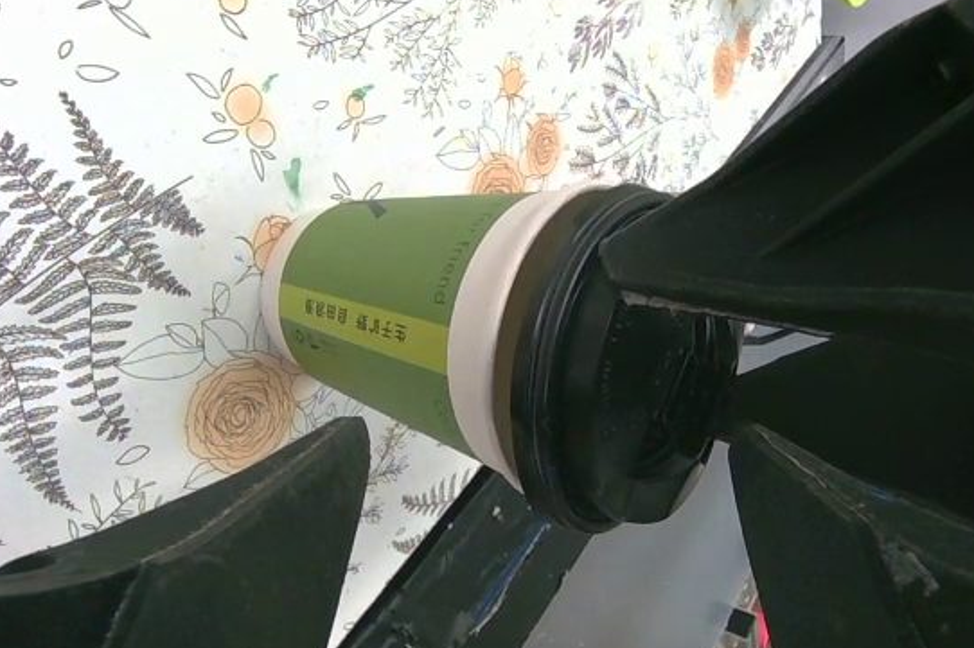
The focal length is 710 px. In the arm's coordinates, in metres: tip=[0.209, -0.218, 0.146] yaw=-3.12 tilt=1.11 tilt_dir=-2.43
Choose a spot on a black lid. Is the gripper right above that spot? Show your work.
Black lid: pixel (619, 394)
Going straight down, the gripper lands at: (510, 426)
Offset right in the picture: about 0.021 m
Offset up in the picture: about 0.005 m
Picture right, in the arm's axes = (cos(yaw), sin(yaw)) = (cos(-3.12), sin(-3.12)) = (-1.000, -0.022)
Picture up, in the arm's axes = (-sin(yaw), cos(yaw)) = (0.022, -1.000)
Move = offset right * picture right + offset up * picture up = 0.021 * (-1.000, -0.022) + 0.005 * (0.022, -1.000) = (-0.021, -0.005) m
Goal = tip + move = (0.209, -0.218) + (-0.021, -0.005) = (0.188, -0.223) m
Distance to move = sqrt((-0.021)^2 + (-0.005)^2) = 0.022 m
Lined up (within 0.02 m)? 0.022 >= 0.02, so no
